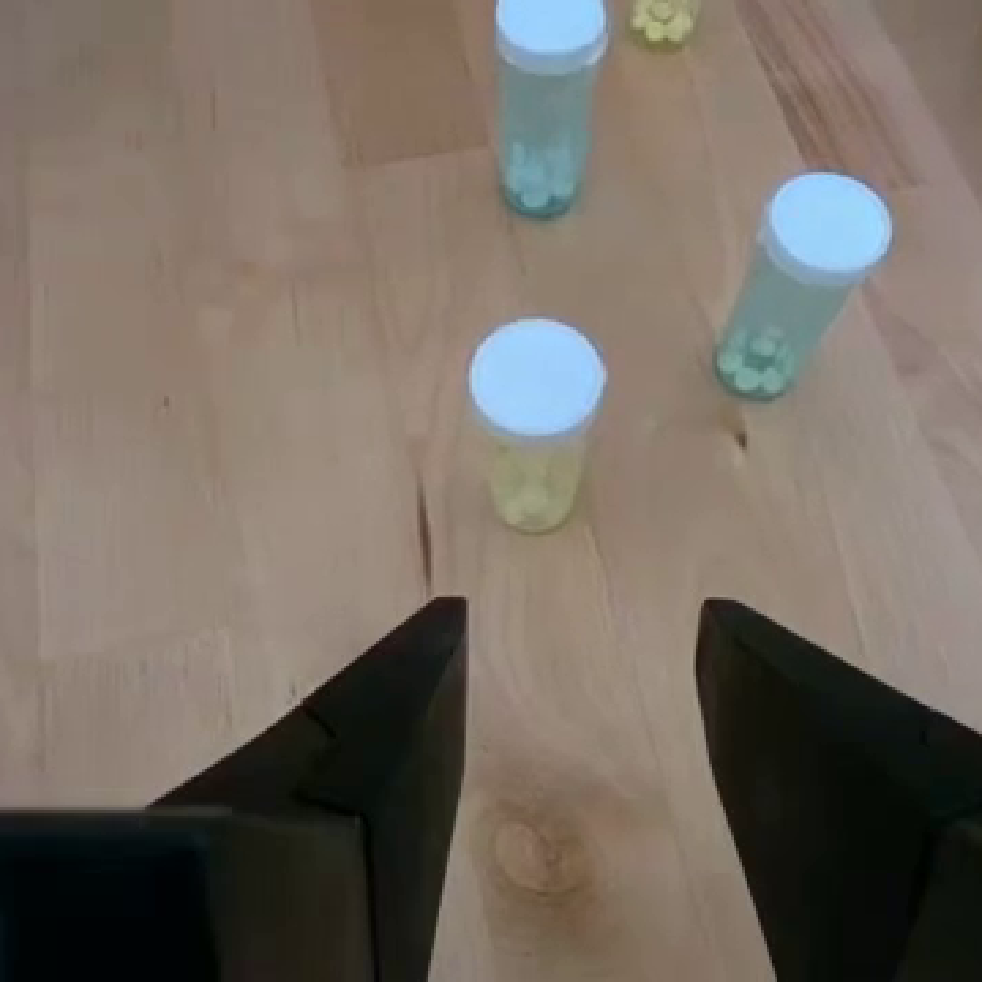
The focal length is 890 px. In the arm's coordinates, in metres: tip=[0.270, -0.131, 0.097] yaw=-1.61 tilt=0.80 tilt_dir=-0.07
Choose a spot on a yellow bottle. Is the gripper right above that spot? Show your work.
Yellow bottle: at (536, 424)
Spot straight below the gripper: (533, 783)
Gap right in the picture ≈ -0.002 m
Gap up in the picture ≈ 0.060 m
Picture right, in the arm's axes = (cos(yaw), sin(yaw)) = (cos(-1.61), sin(-1.61)) = (-0.039, -0.999)
Picture up, in the arm's axes = (-sin(yaw), cos(yaw)) = (0.999, -0.039)
Move = gap right * picture right + gap up * picture up = -0.002 * (-0.039, -0.999) + 0.060 * (0.999, -0.039) = (0.060, 0.000) m
Goal = tip + move = (0.270, -0.131) + (0.060, 0.000) = (0.330, -0.131) m
Distance to move = sqrt(0.060^2 + 0.000^2) = 0.060 m
Lined up (within 0.02 m)? 0.060 >= 0.02, so no
